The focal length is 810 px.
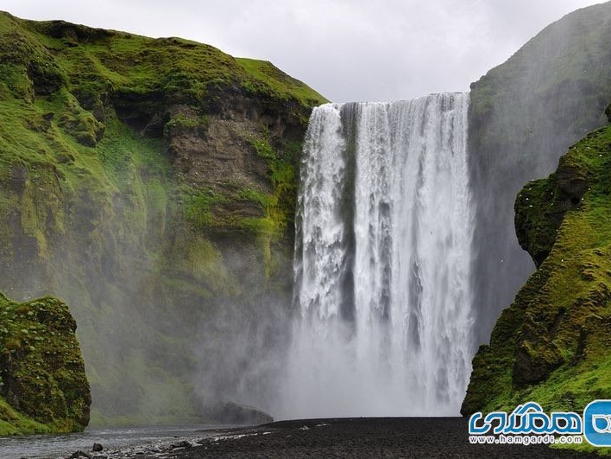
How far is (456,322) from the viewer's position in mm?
73807

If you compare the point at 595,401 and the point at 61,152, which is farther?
the point at 61,152

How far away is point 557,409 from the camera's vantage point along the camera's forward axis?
38.8m

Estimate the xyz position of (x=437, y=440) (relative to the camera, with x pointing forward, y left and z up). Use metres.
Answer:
(35.33, -5.74, -9.19)

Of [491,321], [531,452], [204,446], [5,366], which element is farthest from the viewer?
[491,321]

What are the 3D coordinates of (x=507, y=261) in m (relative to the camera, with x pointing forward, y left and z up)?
(74.41, -18.50, -2.93)

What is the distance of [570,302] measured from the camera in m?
47.5

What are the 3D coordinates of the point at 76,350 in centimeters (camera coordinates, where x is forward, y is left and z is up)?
(5658, 1607, -847)

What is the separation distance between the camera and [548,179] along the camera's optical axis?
2335 inches

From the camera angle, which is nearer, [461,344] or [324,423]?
[324,423]

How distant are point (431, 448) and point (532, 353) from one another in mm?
16381

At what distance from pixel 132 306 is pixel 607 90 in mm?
48604

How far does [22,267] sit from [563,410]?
46.5 m

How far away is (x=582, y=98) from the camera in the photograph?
244ft

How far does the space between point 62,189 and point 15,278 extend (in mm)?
11697

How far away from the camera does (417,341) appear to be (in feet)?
248

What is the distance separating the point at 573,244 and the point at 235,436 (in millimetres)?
24223

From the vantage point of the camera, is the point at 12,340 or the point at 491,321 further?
the point at 491,321

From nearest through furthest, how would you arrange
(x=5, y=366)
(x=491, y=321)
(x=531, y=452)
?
(x=531, y=452)
(x=5, y=366)
(x=491, y=321)

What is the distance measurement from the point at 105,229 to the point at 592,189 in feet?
147

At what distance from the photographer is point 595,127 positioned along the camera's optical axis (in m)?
72.6

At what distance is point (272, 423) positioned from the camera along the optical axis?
58.0 meters

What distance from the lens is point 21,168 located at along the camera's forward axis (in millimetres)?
70789
